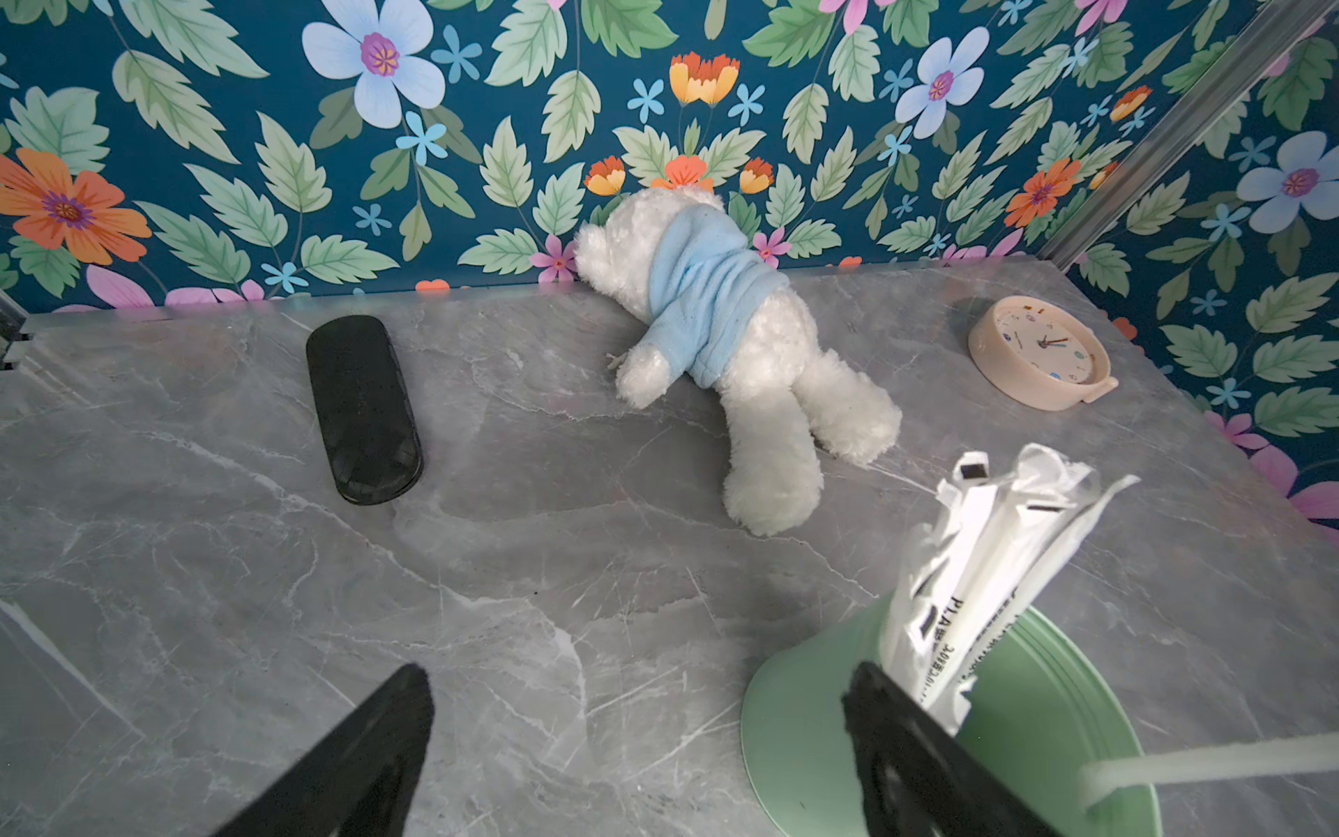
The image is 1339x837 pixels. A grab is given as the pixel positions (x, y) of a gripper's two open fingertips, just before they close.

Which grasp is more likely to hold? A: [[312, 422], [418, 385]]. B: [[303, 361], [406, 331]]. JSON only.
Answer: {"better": "A", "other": "off_balance"}

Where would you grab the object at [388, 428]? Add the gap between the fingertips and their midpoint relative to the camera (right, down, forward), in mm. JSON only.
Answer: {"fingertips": [[312, 432], [424, 397]], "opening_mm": 81, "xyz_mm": [-220, -5, 373]}

